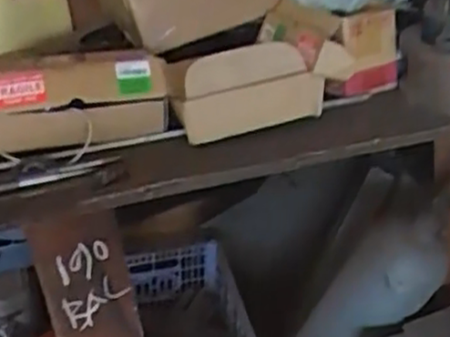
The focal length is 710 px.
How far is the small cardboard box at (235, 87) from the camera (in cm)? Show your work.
Edges: (174, 111), (323, 77)
True size: about 23.4 cm
Size in pixels = sqrt((323 - 174)^2 + (111 - 77)^2) = 153 px
Distance = focal length * true size / size in pixels = 710 * 23.4 / 153 = 108.6 cm
